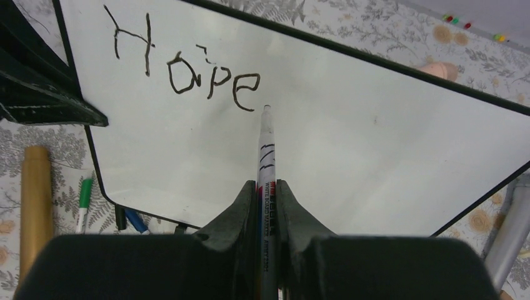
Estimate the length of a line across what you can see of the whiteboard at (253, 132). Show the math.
Physical span ≈ 40.2 cm
Edge pixels: (79, 82), (480, 197)
Span in the image = sqrt((480 - 79)^2 + (197 - 82)^2) = 417 px
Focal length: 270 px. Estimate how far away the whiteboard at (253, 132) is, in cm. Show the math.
Depth = focal length * physical span / span in the image = 270 * 40.2 / 417 = 26.0 cm
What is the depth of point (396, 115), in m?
0.22
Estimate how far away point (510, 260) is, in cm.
42.4
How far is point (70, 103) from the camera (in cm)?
25.3
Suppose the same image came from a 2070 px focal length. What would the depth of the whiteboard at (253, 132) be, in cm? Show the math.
Depth = focal length * physical span / span in the image = 2070 * 40.2 / 417 = 199.6 cm
